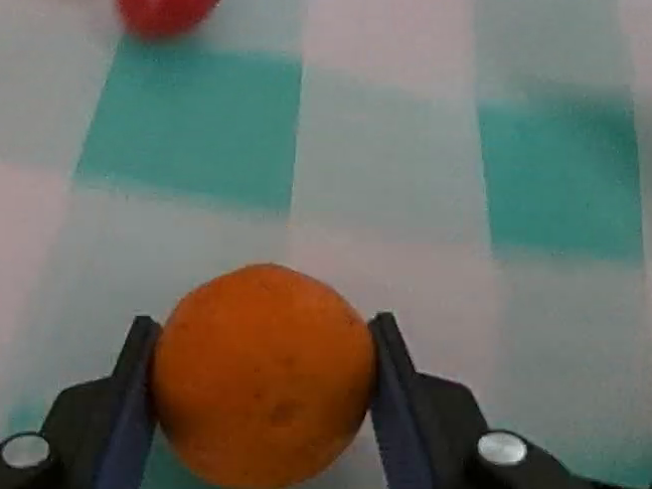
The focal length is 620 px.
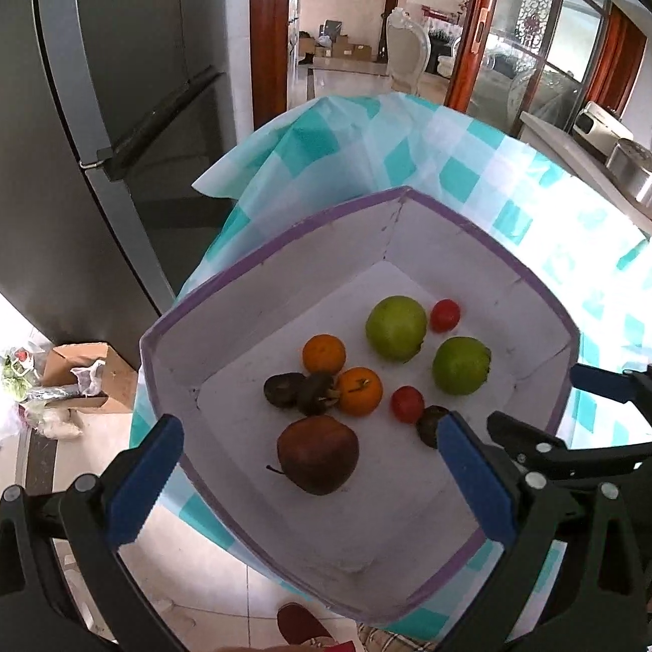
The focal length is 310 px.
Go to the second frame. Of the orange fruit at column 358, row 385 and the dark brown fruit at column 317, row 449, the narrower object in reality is the orange fruit.
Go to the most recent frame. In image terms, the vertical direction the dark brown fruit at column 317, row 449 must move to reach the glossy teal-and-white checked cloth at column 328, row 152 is up.
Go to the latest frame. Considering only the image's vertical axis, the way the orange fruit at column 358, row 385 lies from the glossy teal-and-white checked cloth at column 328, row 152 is down.
